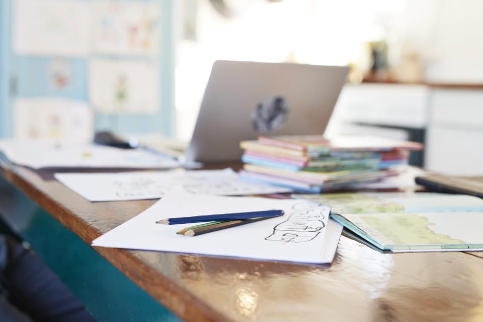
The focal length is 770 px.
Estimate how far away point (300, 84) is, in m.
1.566
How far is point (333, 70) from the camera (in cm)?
161.6
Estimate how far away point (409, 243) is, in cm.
92.6
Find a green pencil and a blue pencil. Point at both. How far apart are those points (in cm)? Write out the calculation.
Green pencil: pixel (221, 226), depth ~ 95.0 cm
Blue pencil: pixel (220, 217), depth ~ 96.5 cm
Offset in the image plane ~ 1.0 cm
Depth offset = 96.5 - 95.0 = 1.5 cm
Straight-line distance = sqrt(offset in the image plane**2 + depth offset**2) = sqrt(1.0**2 + 1.5**2) = 1.8 cm
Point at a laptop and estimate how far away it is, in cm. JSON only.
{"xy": [261, 105], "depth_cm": 153.3}
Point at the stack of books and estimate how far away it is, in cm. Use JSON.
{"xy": [323, 161], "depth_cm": 131.9}
